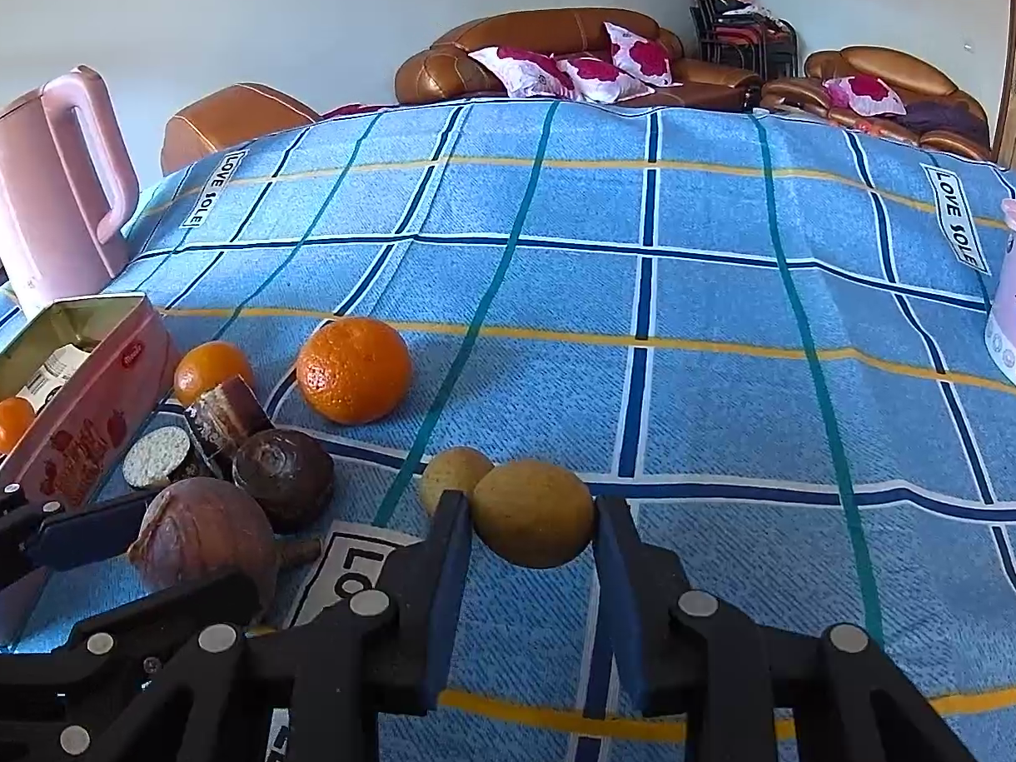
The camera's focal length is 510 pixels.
Keeping the orange at 352,368 visible while masking the small tan round fruit at 532,511, from which side of the image should a card slide in: left or right? -> right
If this shot were displayed unmirrored, unlike a selfie preview, is the orange at 352,368 on the left or right of the small tan round fruit at 532,511? -> left
If the small tan round fruit at 532,511 and the orange at 352,368 were towed in a line straight toward the camera, would the orange at 352,368 be in front? -> no
